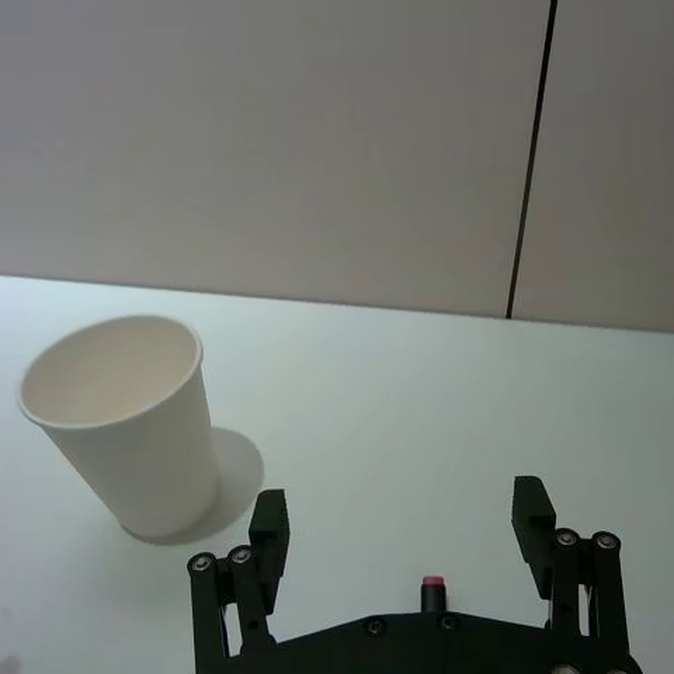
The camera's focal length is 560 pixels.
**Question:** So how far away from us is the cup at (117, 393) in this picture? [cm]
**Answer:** 31.8

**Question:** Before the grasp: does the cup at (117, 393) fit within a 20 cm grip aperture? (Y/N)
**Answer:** Y

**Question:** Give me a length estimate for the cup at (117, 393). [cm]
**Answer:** 12.3

